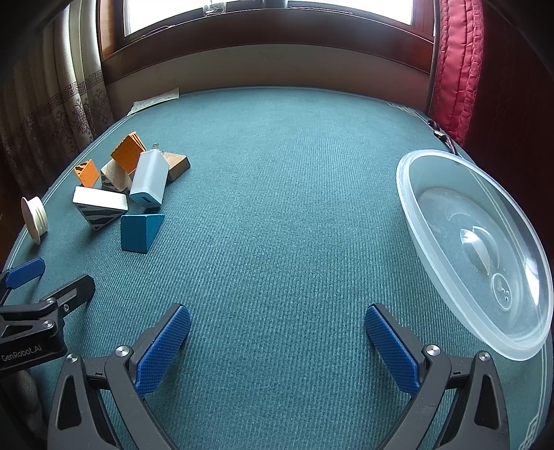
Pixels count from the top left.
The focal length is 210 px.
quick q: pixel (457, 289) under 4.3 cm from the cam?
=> no
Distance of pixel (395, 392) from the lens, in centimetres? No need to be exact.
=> 8
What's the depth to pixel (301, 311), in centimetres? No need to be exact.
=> 12
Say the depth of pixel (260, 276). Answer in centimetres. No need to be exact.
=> 13
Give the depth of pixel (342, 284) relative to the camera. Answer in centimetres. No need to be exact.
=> 13
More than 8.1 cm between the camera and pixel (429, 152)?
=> yes
